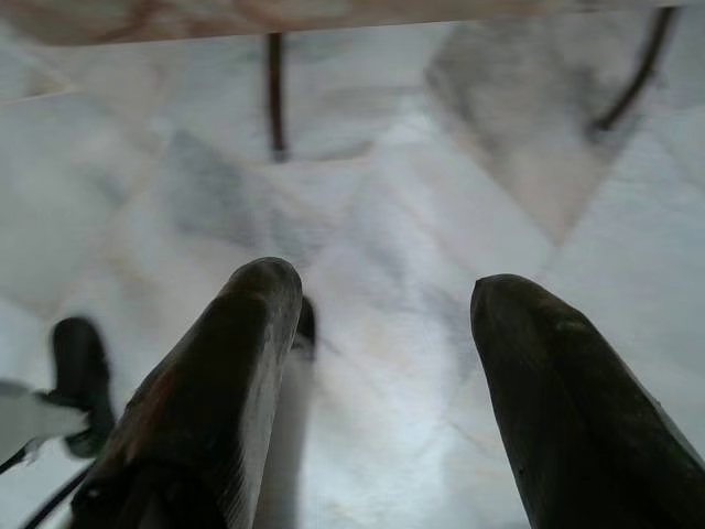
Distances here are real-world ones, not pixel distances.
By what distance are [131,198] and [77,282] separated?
0.456 ft

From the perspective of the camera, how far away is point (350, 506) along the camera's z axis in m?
0.635

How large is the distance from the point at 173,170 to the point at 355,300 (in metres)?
0.315

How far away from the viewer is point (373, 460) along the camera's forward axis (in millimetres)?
635

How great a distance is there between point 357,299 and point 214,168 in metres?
0.274

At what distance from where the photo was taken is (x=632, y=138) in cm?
63.4

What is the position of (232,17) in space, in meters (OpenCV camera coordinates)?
(-0.096, -0.202, 0.370)

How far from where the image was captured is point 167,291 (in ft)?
2.045

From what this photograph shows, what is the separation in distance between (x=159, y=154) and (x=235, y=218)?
139mm

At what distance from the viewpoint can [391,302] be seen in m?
0.632

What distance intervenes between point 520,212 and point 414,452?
378 millimetres

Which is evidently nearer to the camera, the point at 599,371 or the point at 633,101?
the point at 599,371

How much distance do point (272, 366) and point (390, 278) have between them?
561 millimetres

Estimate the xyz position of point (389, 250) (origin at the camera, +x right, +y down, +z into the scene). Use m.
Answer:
(0.059, -0.010, 0.631)

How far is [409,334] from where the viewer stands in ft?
2.076

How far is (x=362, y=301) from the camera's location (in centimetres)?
63.1

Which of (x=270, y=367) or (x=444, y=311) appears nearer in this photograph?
(x=270, y=367)

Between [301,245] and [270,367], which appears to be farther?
[301,245]

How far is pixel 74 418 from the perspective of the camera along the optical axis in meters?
0.590

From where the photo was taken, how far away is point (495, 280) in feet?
0.319

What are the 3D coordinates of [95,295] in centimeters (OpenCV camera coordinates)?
(-35.4, 5.3, 62.0)
